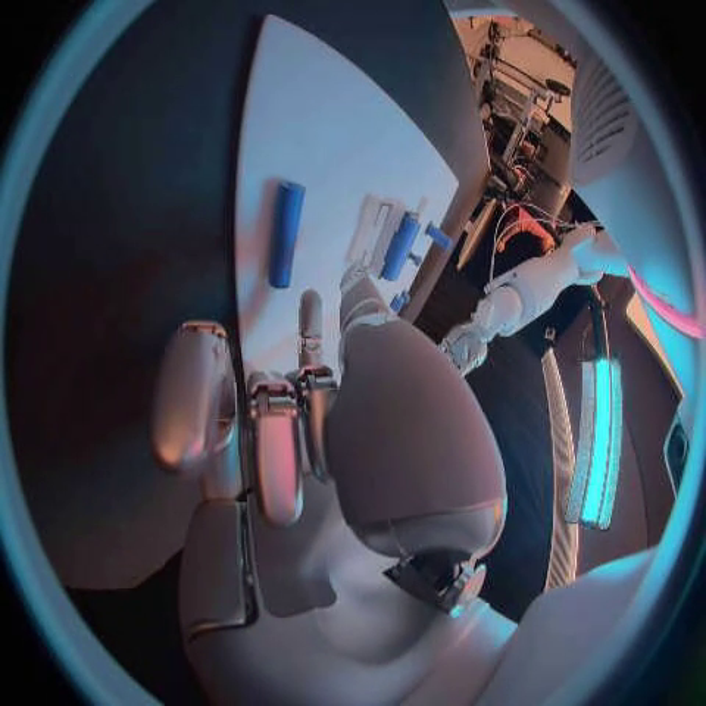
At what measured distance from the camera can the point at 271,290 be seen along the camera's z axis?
128mm

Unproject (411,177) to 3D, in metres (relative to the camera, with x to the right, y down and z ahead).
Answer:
(0.066, -0.146, 0.169)

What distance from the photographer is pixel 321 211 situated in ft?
0.395

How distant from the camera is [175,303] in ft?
0.259

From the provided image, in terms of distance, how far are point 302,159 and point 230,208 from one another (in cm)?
4.4

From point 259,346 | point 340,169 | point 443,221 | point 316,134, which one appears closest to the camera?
point 316,134

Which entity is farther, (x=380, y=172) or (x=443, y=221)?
(x=443, y=221)

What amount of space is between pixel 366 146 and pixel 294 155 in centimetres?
6.0

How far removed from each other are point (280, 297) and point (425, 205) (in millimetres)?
222

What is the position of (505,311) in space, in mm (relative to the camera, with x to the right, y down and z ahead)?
(340, -72, 346)

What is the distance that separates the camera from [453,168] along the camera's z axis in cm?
23.1

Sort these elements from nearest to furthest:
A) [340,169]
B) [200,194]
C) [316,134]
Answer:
1. [200,194]
2. [316,134]
3. [340,169]

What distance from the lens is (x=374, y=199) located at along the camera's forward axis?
15.1 cm

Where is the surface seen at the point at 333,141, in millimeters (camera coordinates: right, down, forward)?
(-9, -100, 92)

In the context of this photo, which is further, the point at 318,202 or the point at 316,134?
the point at 318,202

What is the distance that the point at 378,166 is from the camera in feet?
0.429

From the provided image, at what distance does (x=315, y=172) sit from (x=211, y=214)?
2.46 inches

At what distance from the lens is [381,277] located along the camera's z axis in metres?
0.208

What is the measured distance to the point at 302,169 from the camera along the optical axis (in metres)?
0.091

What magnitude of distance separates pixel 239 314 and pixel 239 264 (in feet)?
0.096

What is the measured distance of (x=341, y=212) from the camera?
0.135 meters

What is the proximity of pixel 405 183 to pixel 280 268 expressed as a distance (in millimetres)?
152

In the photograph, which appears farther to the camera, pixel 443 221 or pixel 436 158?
pixel 443 221
